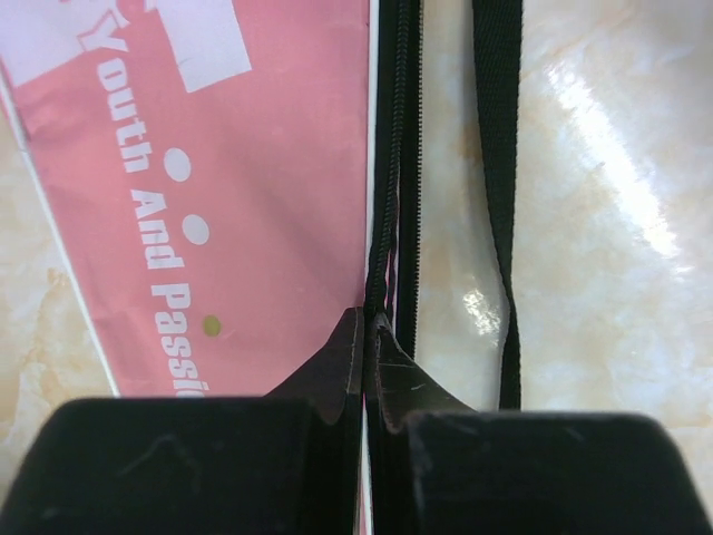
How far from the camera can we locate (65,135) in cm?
17.7

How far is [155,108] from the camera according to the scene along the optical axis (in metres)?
0.168

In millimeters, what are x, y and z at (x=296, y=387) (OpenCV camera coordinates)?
(-13, 23, 84)

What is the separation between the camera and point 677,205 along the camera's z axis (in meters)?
0.155

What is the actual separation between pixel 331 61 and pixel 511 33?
0.062 meters

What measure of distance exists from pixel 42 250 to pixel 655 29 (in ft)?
0.849

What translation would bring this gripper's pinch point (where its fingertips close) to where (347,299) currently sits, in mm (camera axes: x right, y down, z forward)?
(-7, -7, 20)

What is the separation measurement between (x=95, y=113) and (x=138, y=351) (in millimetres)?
103

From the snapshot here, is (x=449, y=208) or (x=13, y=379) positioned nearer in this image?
(x=449, y=208)

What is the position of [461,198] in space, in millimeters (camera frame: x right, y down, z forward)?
(37, -26, 164)

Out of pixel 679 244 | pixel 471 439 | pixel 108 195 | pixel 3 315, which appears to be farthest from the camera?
pixel 3 315

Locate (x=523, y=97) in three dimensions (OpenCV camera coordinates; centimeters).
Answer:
(5.7, -6.1, 15.4)

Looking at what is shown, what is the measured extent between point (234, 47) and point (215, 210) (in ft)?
0.200

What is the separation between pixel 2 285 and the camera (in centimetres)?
20.3

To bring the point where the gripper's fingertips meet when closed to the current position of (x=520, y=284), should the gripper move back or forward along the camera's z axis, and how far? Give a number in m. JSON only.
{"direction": "forward", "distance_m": 0.020}

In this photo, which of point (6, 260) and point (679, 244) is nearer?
point (679, 244)

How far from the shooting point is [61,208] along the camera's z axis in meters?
0.186

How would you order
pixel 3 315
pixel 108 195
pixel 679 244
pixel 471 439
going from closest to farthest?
pixel 471 439
pixel 679 244
pixel 108 195
pixel 3 315

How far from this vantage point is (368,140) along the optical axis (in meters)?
0.156

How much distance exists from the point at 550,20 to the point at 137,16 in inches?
5.84

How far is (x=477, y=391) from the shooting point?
0.592 ft

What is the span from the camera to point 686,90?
146 mm

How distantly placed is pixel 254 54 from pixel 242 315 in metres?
0.102

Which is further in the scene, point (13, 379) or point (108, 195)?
point (13, 379)

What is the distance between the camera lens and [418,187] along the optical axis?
0.520ft

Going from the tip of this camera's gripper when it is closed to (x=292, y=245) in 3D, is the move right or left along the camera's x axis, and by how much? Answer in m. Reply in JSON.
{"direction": "left", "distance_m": 0.028}

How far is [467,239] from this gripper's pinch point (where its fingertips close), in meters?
0.053
